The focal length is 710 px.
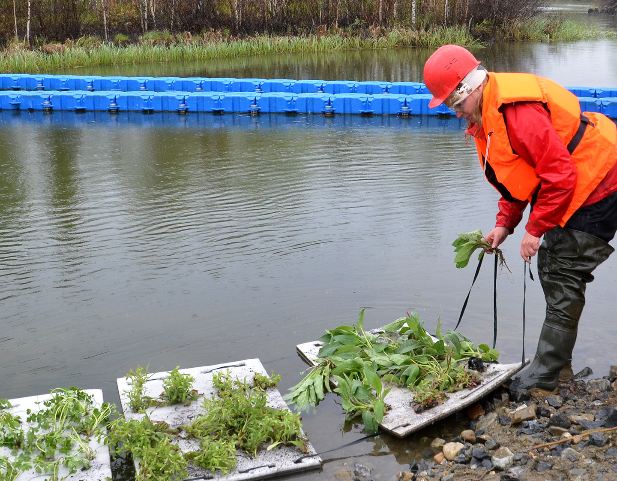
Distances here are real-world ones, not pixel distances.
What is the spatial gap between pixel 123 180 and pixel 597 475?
21.6 feet

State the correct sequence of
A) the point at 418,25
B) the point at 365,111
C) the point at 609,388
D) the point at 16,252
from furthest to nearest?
the point at 418,25 > the point at 365,111 > the point at 16,252 > the point at 609,388

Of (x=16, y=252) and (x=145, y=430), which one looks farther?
(x=16, y=252)

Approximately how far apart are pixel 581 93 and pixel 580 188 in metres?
10.7

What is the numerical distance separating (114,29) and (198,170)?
2020 cm

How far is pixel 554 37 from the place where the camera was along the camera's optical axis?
27716mm

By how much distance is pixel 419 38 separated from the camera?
83.7ft

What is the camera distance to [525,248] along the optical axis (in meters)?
3.40

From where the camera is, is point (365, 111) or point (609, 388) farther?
point (365, 111)

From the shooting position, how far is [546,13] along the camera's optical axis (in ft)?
133

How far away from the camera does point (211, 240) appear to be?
6.33 metres

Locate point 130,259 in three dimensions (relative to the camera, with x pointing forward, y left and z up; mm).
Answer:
(5887, 1484, -160)

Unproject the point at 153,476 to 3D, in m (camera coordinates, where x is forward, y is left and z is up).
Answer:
(3.12, 0.68, -1.03)

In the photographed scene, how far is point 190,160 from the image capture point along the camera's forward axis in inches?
365

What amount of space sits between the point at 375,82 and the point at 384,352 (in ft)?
36.8

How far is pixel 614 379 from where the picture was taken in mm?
3858

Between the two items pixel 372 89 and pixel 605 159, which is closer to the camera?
pixel 605 159

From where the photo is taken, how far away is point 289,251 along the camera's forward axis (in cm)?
606

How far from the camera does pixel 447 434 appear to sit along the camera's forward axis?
355 cm

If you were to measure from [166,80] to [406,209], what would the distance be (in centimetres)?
950

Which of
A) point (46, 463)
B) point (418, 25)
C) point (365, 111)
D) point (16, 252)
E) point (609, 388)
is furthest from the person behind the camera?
point (418, 25)

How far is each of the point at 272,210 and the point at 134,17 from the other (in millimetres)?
22595

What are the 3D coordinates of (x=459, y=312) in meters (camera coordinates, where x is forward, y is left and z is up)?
(4.89, -1.03, -0.49)
